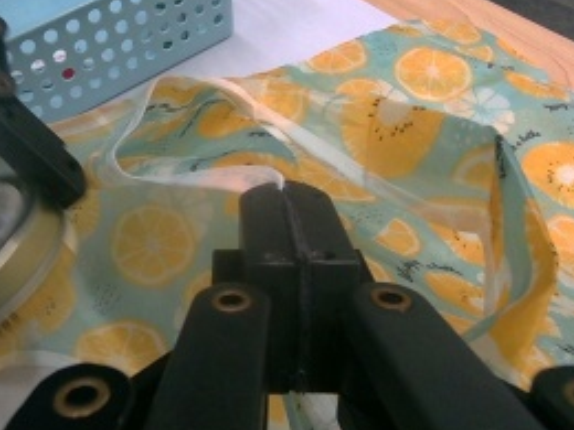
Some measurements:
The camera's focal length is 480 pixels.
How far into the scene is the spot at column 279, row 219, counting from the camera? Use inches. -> Approximately 3.8 inches.
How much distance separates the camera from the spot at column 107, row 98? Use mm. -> The depth is 335 millimeters.
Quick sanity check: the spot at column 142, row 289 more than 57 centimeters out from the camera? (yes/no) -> no
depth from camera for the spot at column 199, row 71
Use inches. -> 13.9 inches, roughly.
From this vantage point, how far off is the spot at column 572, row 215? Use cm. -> The camera is 28.4 centimeters from the spot at column 572, row 215.
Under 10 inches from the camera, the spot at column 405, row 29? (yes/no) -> no
